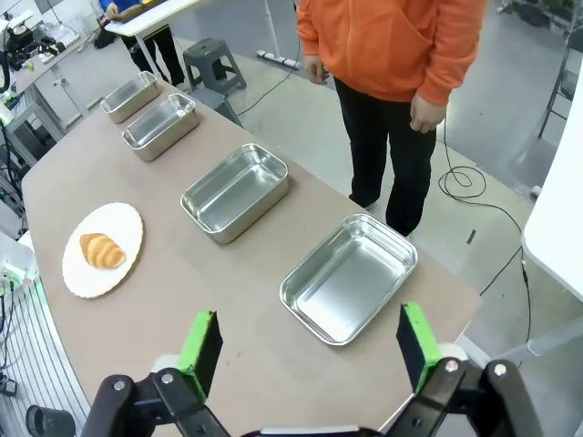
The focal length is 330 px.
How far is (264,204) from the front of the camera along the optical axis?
56.2 centimetres

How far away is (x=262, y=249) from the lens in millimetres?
551

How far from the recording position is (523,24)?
2.33m

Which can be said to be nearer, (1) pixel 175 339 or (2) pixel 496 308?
(1) pixel 175 339

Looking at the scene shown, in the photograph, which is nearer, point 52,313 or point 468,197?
point 52,313

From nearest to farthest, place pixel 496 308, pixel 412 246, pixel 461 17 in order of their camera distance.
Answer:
pixel 412 246 → pixel 461 17 → pixel 496 308

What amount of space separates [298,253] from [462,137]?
1645 millimetres

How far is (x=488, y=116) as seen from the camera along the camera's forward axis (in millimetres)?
1775

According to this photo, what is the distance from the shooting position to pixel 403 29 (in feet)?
1.83

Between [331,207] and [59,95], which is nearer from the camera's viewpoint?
[331,207]

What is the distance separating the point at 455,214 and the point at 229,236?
1303mm

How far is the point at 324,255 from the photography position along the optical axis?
1.616ft

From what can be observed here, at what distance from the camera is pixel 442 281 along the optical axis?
0.46 metres

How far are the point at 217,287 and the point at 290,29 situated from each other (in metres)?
2.92

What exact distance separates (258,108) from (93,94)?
196.8 centimetres

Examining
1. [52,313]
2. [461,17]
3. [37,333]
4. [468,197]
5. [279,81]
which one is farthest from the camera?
[279,81]

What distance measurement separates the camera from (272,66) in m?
2.42

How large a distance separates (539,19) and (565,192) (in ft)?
10.88

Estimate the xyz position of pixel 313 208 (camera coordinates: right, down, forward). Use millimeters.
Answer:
(38, -31, 576)

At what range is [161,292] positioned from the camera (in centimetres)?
54.0

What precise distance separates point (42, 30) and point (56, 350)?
246.0 centimetres

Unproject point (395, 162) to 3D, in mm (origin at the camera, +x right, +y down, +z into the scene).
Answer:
(356, -216, 1078)

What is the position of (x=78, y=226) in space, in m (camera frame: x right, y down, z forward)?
(-0.494, 0.002, 0.651)
